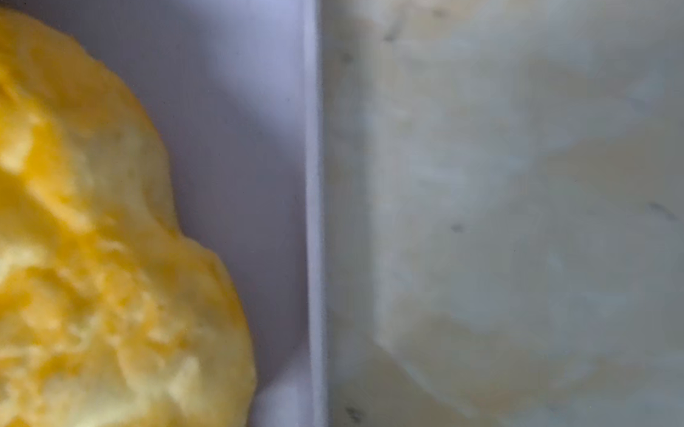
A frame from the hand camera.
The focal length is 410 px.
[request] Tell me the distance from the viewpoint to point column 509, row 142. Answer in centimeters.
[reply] I'd estimate 8.5 cm.
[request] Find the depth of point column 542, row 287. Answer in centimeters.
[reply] Maybe 8.5 cm.
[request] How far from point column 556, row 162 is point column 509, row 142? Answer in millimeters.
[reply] approx 9 mm
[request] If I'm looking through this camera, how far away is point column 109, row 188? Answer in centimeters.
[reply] Roughly 6.6 cm from the viewpoint.
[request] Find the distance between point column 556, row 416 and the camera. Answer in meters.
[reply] The depth is 0.084 m.
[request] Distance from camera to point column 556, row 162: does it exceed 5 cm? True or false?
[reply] True
